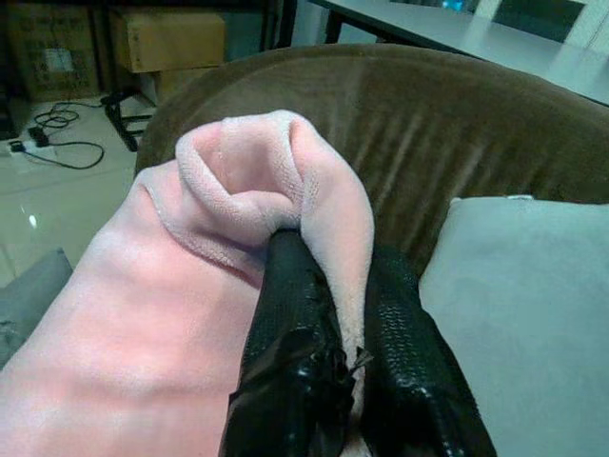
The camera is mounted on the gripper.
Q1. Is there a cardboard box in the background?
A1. Yes, there is a cardboard box in the background.

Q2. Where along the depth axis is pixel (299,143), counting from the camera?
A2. 9.4 cm

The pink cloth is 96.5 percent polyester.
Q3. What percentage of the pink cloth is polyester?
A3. 96.5 percent

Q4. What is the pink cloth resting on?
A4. A brown upholstered seat

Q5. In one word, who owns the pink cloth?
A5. Unknown

